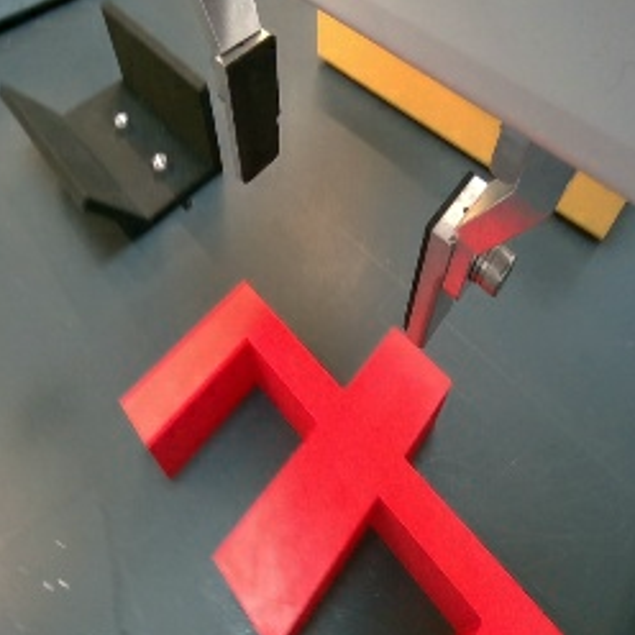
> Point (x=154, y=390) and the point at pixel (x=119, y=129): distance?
About 18.6 centimetres.
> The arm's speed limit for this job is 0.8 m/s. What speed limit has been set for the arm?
The arm's speed limit is 0.8 m/s.
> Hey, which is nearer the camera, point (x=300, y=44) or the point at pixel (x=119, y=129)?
The point at pixel (x=119, y=129).
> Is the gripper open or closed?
It is open.
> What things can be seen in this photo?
A red angular piece, a black angled bracket with two shiny screw heads, two gripper fingers and a yellow-orange piece partly hidden by a grey surface, all over a dark surface.
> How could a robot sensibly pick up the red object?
Close the fingers across opposite sides of one of its straight bars and lift gently.
